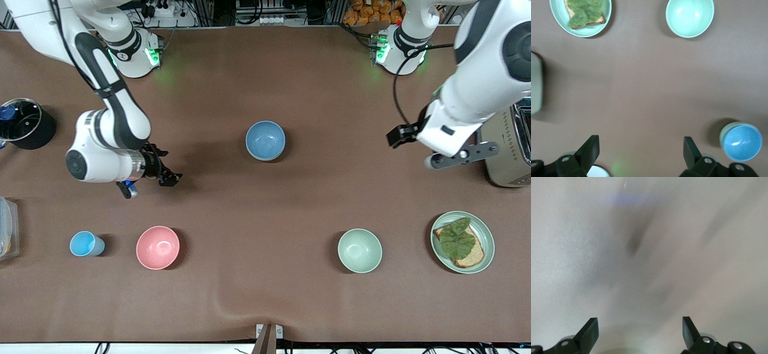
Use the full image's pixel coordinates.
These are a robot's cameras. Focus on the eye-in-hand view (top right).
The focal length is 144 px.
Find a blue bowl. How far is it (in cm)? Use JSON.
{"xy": [743, 142], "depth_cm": 53.4}
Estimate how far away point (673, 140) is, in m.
0.59
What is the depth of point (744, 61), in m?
0.49
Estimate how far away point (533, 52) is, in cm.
52.7
